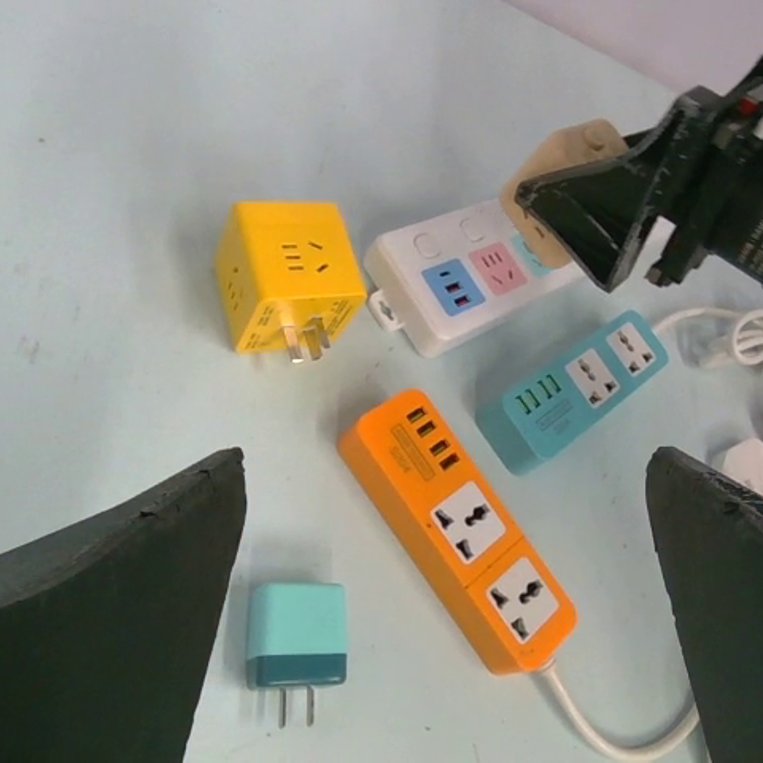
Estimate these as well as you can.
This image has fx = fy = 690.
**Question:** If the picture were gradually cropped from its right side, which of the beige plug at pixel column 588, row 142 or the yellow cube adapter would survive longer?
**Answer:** The yellow cube adapter

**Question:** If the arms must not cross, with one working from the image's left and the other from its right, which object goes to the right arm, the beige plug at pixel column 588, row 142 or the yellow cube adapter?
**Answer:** The beige plug

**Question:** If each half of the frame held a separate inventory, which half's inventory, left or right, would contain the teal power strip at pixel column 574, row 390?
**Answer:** Right

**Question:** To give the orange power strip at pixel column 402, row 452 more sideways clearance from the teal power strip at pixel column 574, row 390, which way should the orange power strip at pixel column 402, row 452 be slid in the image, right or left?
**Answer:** Left

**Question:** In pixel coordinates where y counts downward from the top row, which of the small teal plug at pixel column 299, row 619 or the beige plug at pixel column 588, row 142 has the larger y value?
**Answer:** The small teal plug

